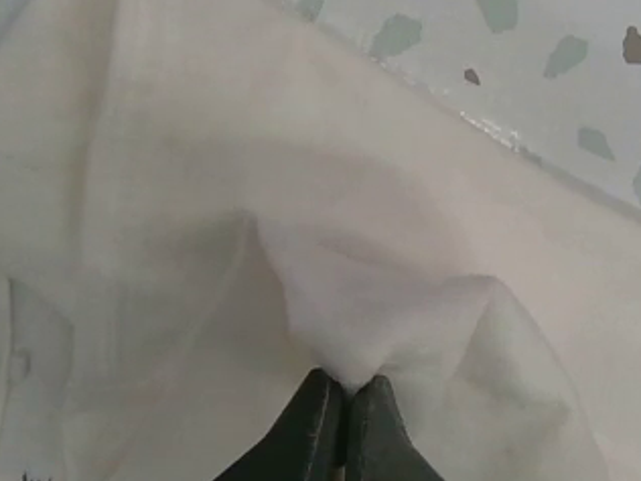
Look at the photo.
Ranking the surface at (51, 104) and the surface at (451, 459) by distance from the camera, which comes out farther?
The more distant is the surface at (451, 459).
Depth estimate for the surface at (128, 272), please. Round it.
It's 7 in away.
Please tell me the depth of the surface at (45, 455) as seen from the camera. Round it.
About 8 in.
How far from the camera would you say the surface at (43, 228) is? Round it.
Its depth is about 7 in.
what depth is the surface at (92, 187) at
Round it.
Approximately 7 in.
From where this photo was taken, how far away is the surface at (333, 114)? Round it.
That's 7 in.
